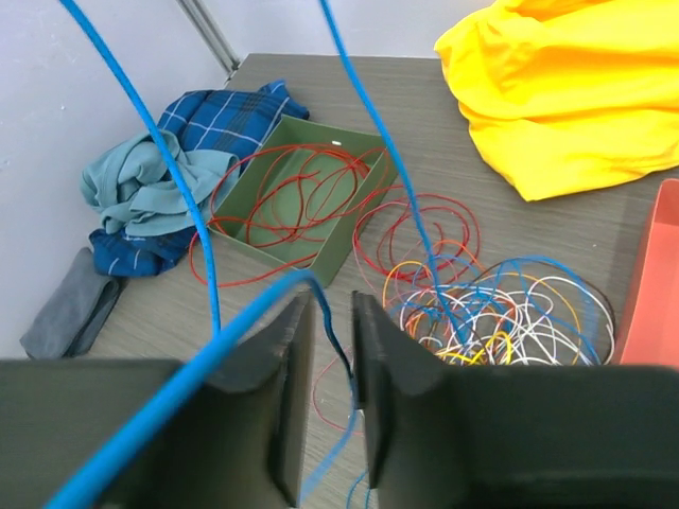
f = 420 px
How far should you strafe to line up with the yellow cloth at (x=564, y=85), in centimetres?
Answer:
right: 24.3
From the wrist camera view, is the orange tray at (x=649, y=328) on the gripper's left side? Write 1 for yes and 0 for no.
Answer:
0
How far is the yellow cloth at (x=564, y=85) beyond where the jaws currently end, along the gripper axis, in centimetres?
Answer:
34.5
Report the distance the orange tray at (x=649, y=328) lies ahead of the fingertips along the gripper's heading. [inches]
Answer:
4.3
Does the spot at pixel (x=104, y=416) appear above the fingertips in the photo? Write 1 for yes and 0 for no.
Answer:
0
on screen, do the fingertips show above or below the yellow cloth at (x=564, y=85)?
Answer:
below
